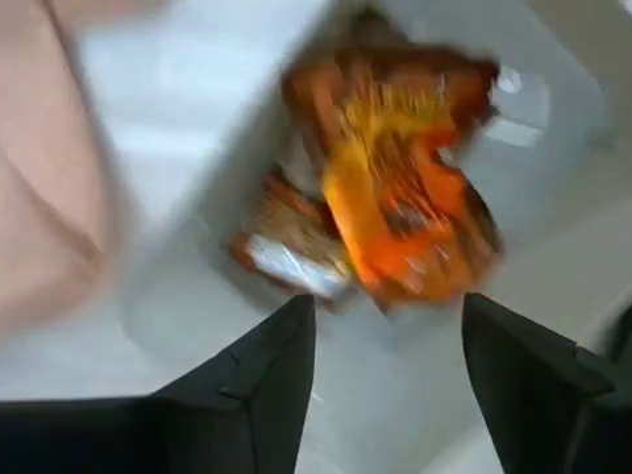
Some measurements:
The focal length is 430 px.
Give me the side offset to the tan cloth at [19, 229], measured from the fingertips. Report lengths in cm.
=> left: 16.8
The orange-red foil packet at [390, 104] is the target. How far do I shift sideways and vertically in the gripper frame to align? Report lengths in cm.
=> right: 0.3; up: 4.7
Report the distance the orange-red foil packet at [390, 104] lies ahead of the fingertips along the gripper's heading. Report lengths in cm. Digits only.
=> 6.7
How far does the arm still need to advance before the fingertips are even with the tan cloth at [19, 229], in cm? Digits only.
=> 9.3
